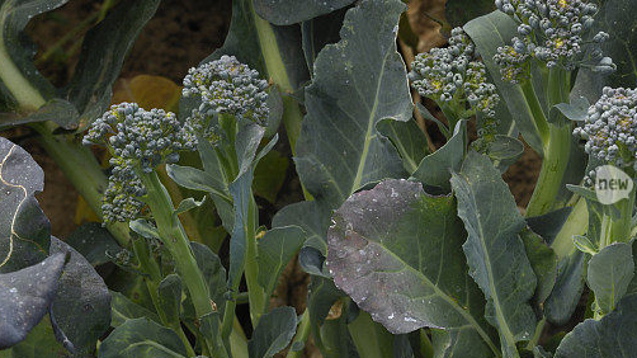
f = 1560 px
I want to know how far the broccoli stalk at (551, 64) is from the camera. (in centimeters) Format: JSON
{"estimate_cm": 61.7}
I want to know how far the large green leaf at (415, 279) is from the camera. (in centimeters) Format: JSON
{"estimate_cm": 63.1}
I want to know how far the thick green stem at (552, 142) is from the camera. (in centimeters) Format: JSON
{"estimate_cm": 65.4}
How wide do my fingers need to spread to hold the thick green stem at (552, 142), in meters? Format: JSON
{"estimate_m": 0.012}
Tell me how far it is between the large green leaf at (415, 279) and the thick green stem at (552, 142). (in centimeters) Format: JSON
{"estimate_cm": 8.4}
